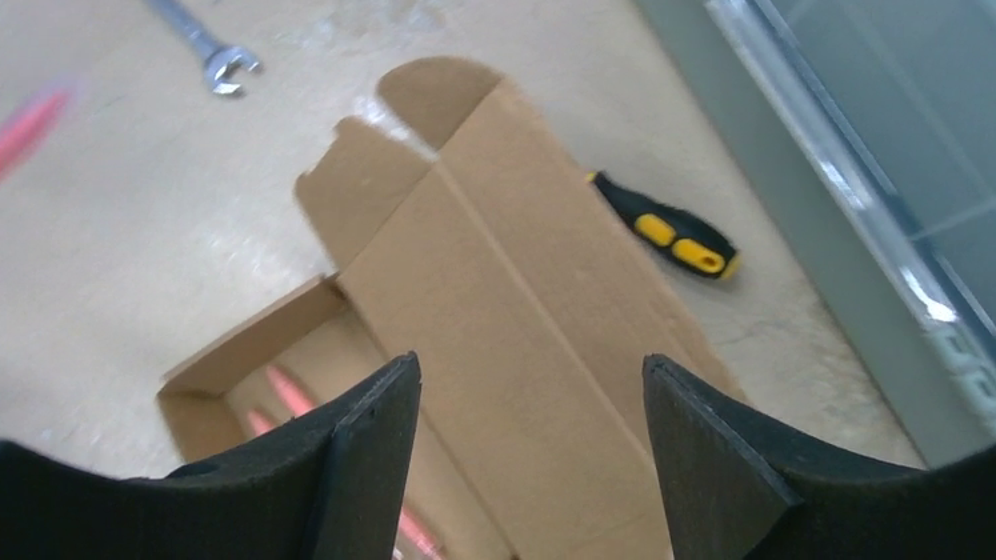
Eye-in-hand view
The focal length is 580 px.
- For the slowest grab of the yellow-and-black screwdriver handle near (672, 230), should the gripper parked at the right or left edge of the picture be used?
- left
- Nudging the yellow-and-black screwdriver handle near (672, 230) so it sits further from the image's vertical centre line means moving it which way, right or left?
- right
